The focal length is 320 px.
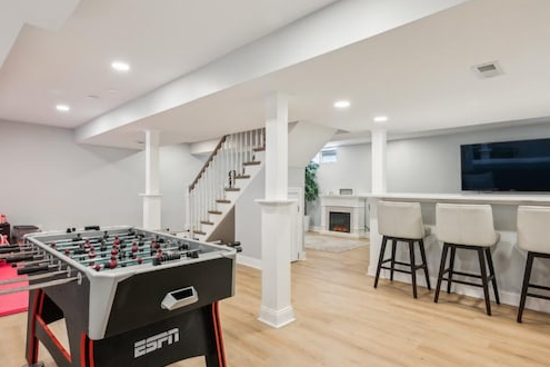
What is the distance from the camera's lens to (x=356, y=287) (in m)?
4.03

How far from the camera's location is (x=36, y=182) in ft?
17.9

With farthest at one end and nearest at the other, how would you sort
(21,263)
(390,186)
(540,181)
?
(390,186) → (540,181) → (21,263)

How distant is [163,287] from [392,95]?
2.83m

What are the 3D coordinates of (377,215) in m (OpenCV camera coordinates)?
(1.37, 0.44, 4.45)

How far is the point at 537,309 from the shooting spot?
3.36 metres

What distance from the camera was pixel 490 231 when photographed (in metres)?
3.28

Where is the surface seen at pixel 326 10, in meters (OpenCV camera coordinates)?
(0.32, -1.13, 2.19)

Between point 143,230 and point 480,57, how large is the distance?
2.91 m

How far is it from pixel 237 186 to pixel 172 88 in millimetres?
2068

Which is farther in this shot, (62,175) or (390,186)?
(390,186)

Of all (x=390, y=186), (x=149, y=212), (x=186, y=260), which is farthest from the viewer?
(x=390, y=186)

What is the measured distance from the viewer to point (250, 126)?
4598 millimetres

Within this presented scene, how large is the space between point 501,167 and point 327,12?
5.35 m

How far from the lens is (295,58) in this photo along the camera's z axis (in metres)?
2.35

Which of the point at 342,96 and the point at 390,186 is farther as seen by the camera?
the point at 390,186

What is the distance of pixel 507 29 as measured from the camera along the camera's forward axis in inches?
79.1

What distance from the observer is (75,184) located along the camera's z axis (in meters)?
5.96

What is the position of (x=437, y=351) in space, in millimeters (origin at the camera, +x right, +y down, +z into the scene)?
(1230, 1294, 2478)

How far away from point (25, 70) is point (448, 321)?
4.82 metres

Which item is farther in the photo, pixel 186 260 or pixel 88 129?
pixel 88 129

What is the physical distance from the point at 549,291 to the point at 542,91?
6.32 ft

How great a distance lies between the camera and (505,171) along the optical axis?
5991 mm
